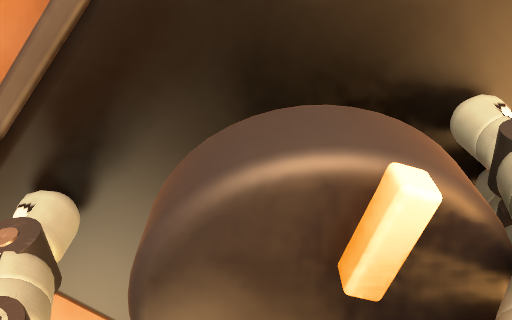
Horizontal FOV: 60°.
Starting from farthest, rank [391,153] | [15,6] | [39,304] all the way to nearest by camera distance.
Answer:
[15,6] → [39,304] → [391,153]

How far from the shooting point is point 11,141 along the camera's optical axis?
0.118m

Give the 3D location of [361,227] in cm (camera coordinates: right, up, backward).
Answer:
(1.5, -1.0, -6.4)

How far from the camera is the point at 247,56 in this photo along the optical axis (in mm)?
106

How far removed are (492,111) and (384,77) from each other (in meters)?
0.025

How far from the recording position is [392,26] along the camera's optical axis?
0.103 meters

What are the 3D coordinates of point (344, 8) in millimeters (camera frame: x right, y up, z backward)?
(20, 34, -101)

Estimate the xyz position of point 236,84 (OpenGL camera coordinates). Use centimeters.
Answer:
(-0.5, 1.9, -10.9)

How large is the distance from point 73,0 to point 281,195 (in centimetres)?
6.9

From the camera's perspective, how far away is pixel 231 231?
66 millimetres

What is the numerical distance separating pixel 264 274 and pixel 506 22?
81 mm

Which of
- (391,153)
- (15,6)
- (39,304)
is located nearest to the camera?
(391,153)

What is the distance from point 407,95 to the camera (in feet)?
0.364

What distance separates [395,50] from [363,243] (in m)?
0.060

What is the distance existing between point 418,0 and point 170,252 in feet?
0.252

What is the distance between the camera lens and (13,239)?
0.101 meters

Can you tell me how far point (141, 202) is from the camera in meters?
0.127

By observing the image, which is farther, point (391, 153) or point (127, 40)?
point (127, 40)

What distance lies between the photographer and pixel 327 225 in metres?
0.066

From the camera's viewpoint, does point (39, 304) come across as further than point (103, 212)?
No

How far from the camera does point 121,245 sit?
0.442ft

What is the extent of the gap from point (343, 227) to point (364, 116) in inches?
0.76

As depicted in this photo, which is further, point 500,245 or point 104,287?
point 104,287
